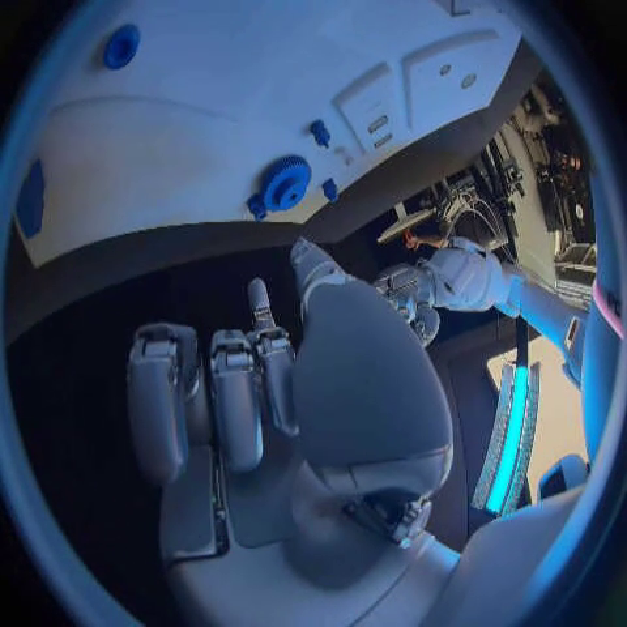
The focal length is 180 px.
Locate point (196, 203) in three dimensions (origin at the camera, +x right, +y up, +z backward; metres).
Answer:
(-0.111, 0.088, -0.141)

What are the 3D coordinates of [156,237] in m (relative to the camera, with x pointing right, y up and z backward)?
(-0.170, 0.068, -0.145)

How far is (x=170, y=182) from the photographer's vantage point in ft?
0.33

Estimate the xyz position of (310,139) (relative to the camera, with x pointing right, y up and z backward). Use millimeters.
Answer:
(2, 134, -138)

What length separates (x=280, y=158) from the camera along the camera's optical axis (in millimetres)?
148

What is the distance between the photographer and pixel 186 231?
17.5cm

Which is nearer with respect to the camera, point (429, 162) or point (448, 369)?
point (429, 162)

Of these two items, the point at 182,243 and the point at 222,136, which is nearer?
the point at 222,136

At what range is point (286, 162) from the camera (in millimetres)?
149

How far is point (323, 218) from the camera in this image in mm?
394

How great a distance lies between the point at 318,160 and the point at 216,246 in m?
0.19

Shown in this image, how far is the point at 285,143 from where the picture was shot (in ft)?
0.43

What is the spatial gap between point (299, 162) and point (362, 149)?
0.09m

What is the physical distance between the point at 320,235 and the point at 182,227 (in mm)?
423

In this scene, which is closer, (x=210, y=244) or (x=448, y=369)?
(x=210, y=244)

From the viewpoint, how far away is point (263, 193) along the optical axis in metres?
0.17

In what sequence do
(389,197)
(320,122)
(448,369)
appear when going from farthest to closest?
(448,369) > (389,197) > (320,122)

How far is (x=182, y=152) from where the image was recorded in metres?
0.08

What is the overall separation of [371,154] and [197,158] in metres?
0.22

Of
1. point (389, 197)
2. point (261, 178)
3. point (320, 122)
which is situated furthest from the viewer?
point (389, 197)

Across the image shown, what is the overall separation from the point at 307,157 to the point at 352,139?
2.14 inches

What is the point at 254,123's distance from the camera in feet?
0.32

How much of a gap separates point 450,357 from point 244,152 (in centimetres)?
269.9
